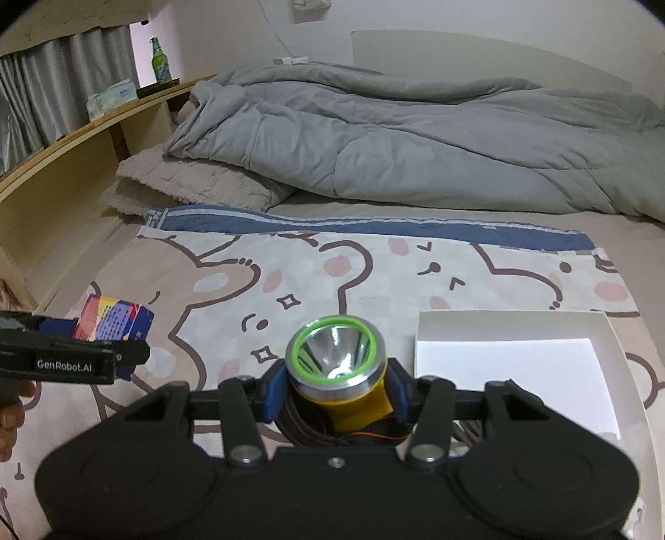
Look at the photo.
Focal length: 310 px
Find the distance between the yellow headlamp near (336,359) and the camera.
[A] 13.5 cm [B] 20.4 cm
A
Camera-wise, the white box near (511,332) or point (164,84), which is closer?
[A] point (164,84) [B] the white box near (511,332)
B
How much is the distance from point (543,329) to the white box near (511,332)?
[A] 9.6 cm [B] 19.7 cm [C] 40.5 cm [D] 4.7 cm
D
